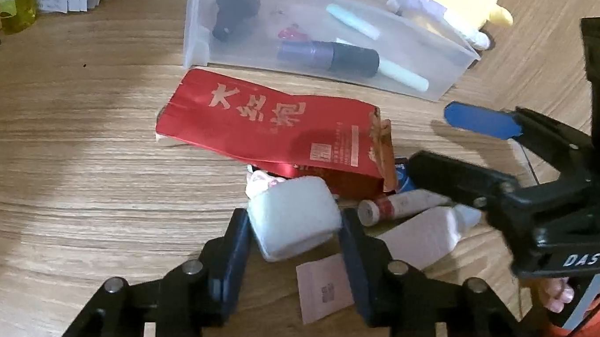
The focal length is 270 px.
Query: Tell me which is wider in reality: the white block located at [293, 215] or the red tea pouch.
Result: The red tea pouch.
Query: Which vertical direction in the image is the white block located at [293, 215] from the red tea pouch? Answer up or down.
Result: Down.
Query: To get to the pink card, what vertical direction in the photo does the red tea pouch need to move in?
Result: Down.
